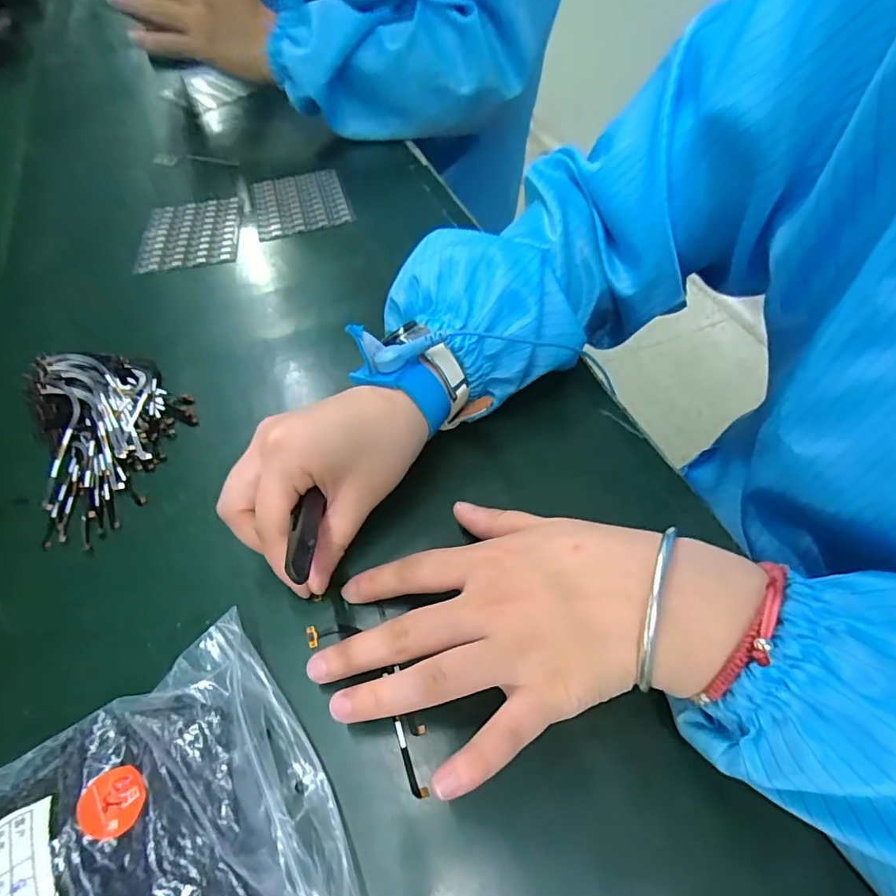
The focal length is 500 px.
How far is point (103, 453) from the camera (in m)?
0.282
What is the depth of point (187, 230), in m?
0.419
